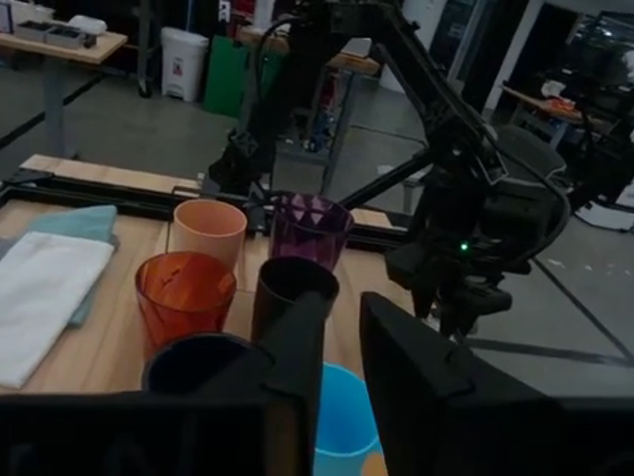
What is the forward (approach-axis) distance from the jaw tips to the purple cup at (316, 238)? 324 mm
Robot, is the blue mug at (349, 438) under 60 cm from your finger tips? yes
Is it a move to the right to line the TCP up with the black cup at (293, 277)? no
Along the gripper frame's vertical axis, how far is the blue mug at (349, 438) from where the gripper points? down: 224 mm
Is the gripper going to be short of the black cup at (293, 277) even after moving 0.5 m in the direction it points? no
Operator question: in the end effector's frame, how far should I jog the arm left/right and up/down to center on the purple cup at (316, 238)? left: 4 mm, then down: 94 mm
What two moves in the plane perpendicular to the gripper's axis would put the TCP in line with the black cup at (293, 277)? left: 27 mm, then down: 124 mm
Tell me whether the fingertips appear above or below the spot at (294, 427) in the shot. above
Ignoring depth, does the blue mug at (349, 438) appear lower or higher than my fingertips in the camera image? lower
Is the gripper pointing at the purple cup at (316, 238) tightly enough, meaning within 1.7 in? no
